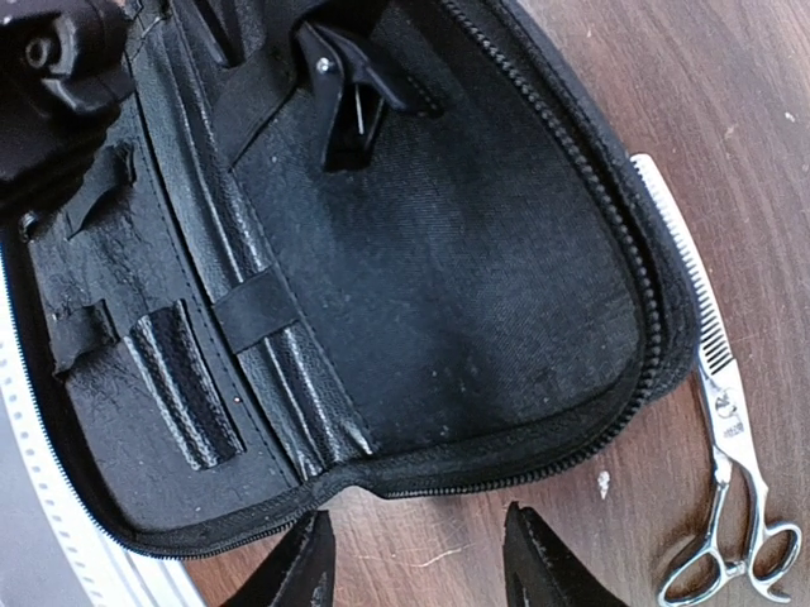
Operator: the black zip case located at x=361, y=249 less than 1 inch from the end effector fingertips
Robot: no
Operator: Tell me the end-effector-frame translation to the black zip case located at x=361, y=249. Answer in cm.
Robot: left by 1.4 centimeters, up by 5.8 centimeters, forward by 3.5 centimeters
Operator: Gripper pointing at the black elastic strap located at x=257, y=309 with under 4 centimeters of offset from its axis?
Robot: no
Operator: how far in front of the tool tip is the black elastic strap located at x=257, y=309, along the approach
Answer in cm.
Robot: 4.5 centimeters
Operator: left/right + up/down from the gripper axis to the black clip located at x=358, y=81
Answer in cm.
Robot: left by 1.1 centimeters, up by 9.5 centimeters
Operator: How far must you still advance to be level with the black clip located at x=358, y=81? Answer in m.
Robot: 0.018 meters
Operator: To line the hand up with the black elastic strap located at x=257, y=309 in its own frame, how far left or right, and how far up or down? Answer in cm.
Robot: left by 4.6 centimeters, up by 3.7 centimeters
